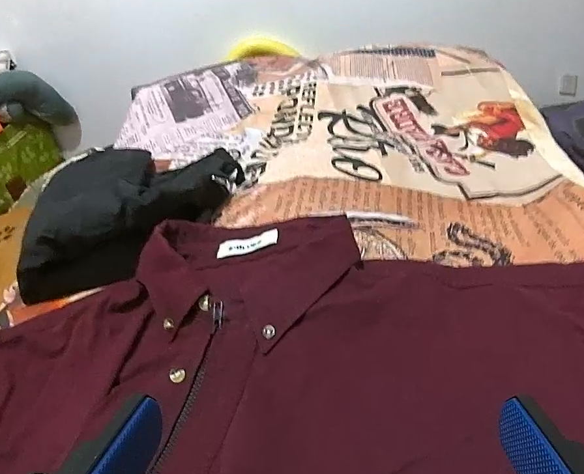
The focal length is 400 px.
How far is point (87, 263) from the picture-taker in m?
0.410

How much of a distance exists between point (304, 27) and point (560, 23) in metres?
1.022

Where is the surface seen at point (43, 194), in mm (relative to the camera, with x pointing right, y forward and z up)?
(-361, 502, 72)

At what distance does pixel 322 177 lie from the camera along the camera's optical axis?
0.437 metres

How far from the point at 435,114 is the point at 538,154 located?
0.597 feet

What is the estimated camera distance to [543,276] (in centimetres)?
25.5

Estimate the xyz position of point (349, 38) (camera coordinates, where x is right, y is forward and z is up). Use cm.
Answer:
(20.0, 137.7, 75.4)

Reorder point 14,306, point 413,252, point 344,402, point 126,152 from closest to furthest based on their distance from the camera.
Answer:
point 344,402 → point 413,252 → point 14,306 → point 126,152

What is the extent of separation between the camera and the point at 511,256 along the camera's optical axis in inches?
12.99

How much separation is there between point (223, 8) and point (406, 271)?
4.569ft

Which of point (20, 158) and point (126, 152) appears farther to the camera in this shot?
point (20, 158)

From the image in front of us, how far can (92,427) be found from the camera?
0.830ft

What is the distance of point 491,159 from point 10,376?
64.9cm

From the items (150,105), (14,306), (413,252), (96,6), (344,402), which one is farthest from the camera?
(96,6)

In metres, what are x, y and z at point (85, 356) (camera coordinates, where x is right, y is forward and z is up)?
(-0.193, 0.324, -0.103)

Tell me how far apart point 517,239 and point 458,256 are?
0.228 ft

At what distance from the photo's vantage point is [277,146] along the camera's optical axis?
59.4cm

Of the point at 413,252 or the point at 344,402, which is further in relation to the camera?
the point at 413,252

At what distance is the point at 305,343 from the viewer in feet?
0.940

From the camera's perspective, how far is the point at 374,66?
694 millimetres

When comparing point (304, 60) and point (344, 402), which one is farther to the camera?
point (304, 60)

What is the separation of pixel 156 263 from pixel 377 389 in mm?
220

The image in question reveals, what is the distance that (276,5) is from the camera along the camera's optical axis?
1.311 metres
